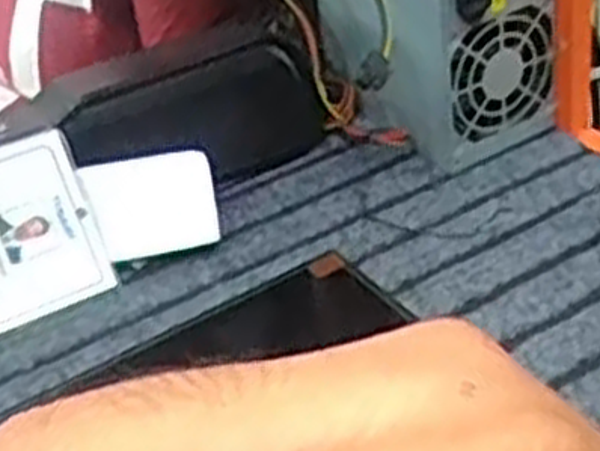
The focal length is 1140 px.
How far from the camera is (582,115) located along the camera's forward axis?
2.321 feet

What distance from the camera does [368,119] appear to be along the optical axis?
760 millimetres

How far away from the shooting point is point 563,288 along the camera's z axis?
1.942ft

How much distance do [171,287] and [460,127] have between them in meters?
0.197

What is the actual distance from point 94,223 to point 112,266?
0.084 feet

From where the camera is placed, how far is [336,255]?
0.623m

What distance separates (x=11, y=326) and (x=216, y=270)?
112 millimetres

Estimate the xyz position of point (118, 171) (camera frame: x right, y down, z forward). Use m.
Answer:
(-0.101, -0.031, 0.644)

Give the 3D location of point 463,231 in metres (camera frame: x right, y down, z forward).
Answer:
(0.093, 0.004, 0.645)

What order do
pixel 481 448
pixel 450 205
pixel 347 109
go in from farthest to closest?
pixel 347 109 → pixel 450 205 → pixel 481 448

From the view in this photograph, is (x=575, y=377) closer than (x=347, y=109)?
Yes

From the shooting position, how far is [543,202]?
2.147 feet

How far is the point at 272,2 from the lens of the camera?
730 mm

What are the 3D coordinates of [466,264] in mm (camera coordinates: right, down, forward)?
(91, 22, 621)

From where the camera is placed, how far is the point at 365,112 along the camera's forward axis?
29.97 inches

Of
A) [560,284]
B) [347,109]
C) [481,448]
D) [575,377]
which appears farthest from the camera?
[347,109]

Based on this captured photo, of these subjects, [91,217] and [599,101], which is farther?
[599,101]

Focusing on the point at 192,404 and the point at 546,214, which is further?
the point at 546,214

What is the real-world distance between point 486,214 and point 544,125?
9.5 cm

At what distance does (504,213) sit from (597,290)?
0.272ft

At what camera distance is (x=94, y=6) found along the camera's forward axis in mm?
794

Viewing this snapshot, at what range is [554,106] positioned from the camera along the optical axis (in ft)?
2.331

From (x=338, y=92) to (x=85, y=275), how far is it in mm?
228
